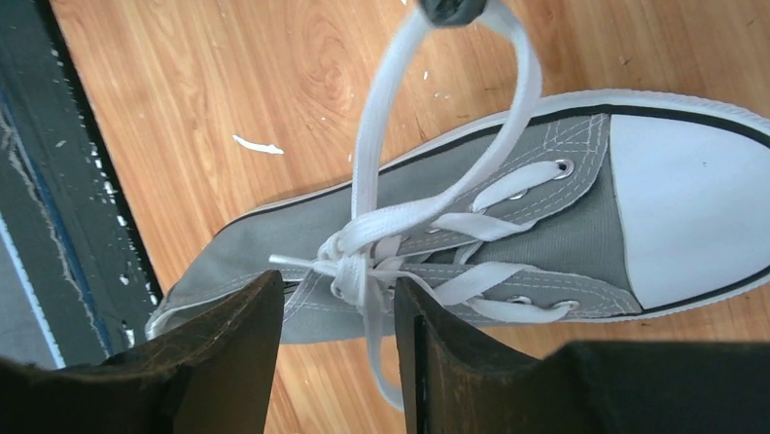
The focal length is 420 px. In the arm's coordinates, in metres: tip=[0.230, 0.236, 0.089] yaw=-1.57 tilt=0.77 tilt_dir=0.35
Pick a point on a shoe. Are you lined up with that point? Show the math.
Shoe: at (574, 211)
Where the gripper would land if it went straight down: (336, 281)
Gap right in the image ≈ 0.078 m
Gap up in the image ≈ 0.024 m
Image right, in the arm's axes = (cos(yaw), sin(yaw)) = (cos(-1.57), sin(-1.57)) = (0.001, -1.000)
Image up, in the arm's axes = (-sin(yaw), cos(yaw)) = (1.000, 0.001)
Move = gap right × image right + gap up × image up = 0.078 × (0.001, -1.000) + 0.024 × (1.000, 0.001) = (0.024, -0.078) m
New position = tip + move = (0.230, 0.236) + (0.024, -0.078) = (0.254, 0.158) m
Distance to move = √(0.024² + (-0.078)²) = 0.082 m
Lined up (within 0.02 m)? 0.082 ≥ 0.02, so no
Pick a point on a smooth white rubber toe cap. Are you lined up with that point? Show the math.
Smooth white rubber toe cap: at (691, 169)
Where the gripper would land if it went straight down: (336, 281)
Gap right in the image ≈ 0.111 m
Gap up in the image ≈ 0.039 m
Image right, in the arm's axes = (cos(yaw), sin(yaw)) = (cos(-1.57), sin(-1.57)) = (0.001, -1.000)
Image up, in the arm's axes = (-sin(yaw), cos(yaw)) = (1.000, 0.001)
Move = gap right × image right + gap up × image up = 0.111 × (0.001, -1.000) + 0.039 × (1.000, 0.001) = (0.039, -0.111) m
New position = tip + move = (0.230, 0.236) + (0.039, -0.111) = (0.269, 0.125) m
Distance to move = √(0.039² + (-0.111)²) = 0.118 m
Lined up (within 0.02 m)? 0.118 ≥ 0.02, so no
